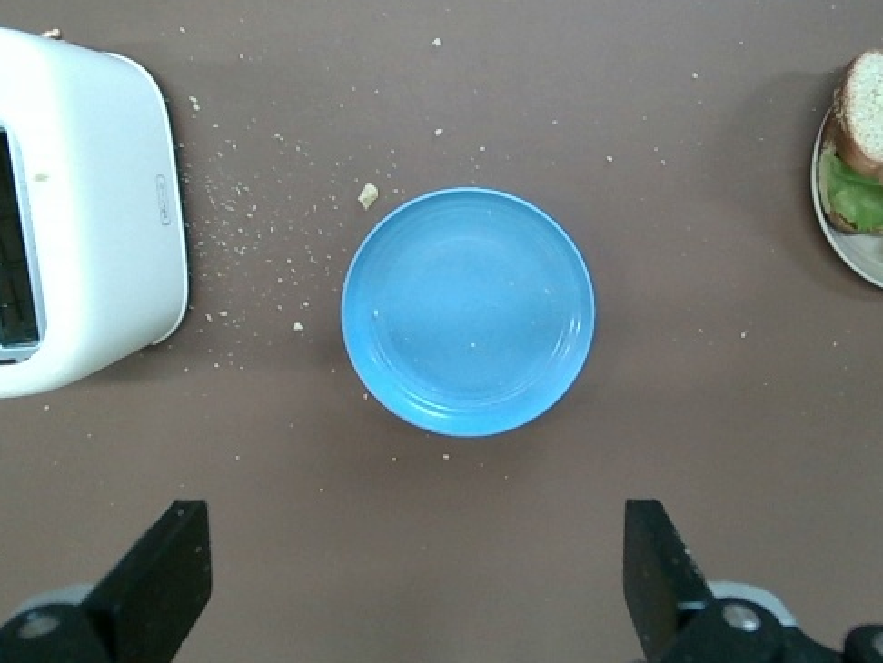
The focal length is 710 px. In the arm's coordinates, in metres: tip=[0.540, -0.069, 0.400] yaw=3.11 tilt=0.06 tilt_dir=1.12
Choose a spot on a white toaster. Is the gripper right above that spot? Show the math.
White toaster: at (31, 255)
Where the gripper would land: (463, 255)
Gap right in the picture ≈ -0.248 m
Gap up in the picture ≈ 0.028 m
Picture right, in the arm's axes = (cos(yaw), sin(yaw)) = (cos(3.11), sin(3.11)) = (-1.000, 0.032)
Picture up, in the arm's axes = (-sin(yaw), cos(yaw)) = (-0.032, -1.000)
Move = gap right × picture right + gap up × picture up = -0.248 × (-1.000, 0.032) + 0.028 × (-0.032, -1.000) = (0.247, -0.036) m
Target = tip + move = (0.540, -0.069) + (0.247, -0.036) = (0.787, -0.105) m
Distance to move = √(0.247² + (-0.036)²) = 0.250 m
Lined up (within 0.02 m)? 0.250 ≥ 0.02, so no
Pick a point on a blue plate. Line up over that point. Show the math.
Blue plate: at (467, 306)
Where the gripper would land: (463, 255)
Gap right in the picture ≈ 0.002 m
Gap up in the picture ≈ -0.041 m
Picture right, in the arm's axes = (cos(yaw), sin(yaw)) = (cos(3.11), sin(3.11)) = (-1.000, 0.032)
Picture up, in the arm's axes = (-sin(yaw), cos(yaw)) = (-0.032, -1.000)
Move = gap right × picture right + gap up × picture up = 0.002 × (-1.000, 0.032) + (-0.041) × (-0.032, -1.000) = (-0.001, 0.041) m
Target = tip + move = (0.540, -0.069) + (-0.001, 0.041) = (0.539, -0.028) m
Distance to move = √((-0.001)² + 0.041²) = 0.041 m
Lined up already (within 0.02 m)? 0.041 ≥ 0.02, so no
